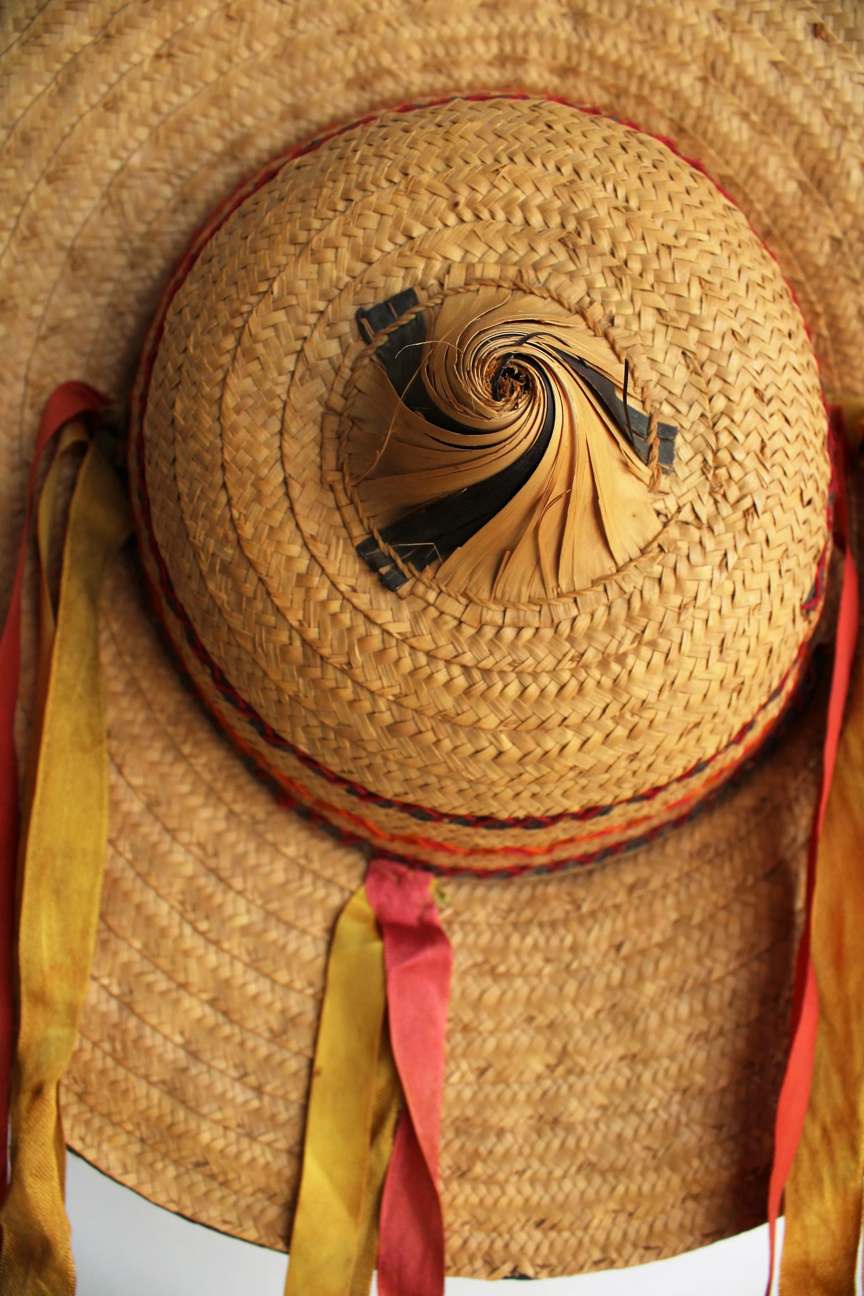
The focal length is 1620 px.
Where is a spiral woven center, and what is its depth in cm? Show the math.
Position in the image: (503, 449)
Edges: (363, 314), (635, 558)
Size in pixels = √((635 - 363)² + (558 - 314)²) = 365 px
Actual size ≈ 9.5 cm
Distance from the camera = focal length · actual size / size in pixels = 1620 · 9.5 / 365 = 42.2 cm
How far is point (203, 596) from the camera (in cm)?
46.7
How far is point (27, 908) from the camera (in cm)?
51.1
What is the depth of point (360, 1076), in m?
0.523
